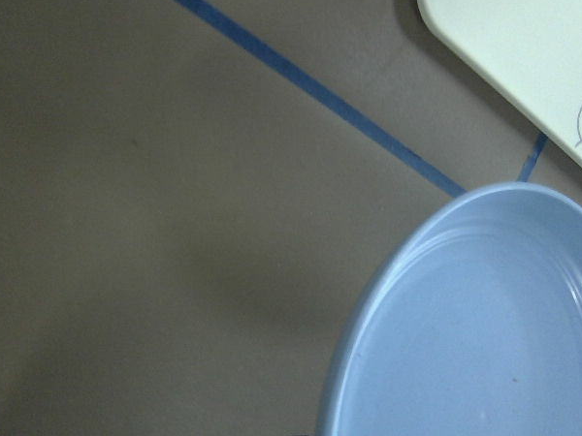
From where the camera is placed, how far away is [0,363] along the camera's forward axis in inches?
8.92

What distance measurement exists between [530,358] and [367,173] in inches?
5.46

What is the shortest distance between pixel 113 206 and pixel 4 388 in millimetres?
108

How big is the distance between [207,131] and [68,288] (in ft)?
0.366

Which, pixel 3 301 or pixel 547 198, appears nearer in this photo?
pixel 547 198

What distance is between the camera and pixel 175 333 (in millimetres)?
258

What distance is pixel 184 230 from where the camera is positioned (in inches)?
9.99

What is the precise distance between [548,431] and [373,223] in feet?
0.481

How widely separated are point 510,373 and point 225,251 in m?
0.161

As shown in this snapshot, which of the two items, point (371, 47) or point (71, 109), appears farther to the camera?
point (371, 47)

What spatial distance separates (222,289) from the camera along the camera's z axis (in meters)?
0.266

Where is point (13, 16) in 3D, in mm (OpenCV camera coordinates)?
(-132, -96, 213)

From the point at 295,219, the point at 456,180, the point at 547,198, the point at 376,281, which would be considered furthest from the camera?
the point at 456,180

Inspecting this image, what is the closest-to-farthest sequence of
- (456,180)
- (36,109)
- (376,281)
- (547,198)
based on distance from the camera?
(376,281), (547,198), (36,109), (456,180)

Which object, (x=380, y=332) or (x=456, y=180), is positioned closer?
(x=380, y=332)

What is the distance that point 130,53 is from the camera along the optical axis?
23.4 cm

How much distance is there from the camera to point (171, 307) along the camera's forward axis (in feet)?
0.839

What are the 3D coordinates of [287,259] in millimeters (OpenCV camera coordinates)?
(-2, 26, 279)

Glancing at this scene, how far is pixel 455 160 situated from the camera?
0.317 m

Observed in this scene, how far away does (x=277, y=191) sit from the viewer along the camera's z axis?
0.891ft

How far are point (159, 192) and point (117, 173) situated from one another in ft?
0.077

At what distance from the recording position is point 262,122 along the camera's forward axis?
0.263 m

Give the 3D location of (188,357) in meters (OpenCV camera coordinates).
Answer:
(-0.060, 0.082, 0.263)
